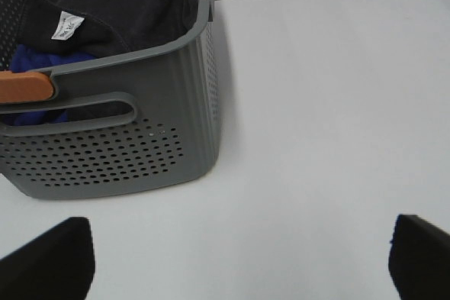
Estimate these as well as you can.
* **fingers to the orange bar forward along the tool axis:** 18 cm
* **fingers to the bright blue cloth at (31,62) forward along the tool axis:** 36 cm
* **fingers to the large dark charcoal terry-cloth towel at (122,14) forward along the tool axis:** 40 cm
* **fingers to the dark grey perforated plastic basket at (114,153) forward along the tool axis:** 24 cm
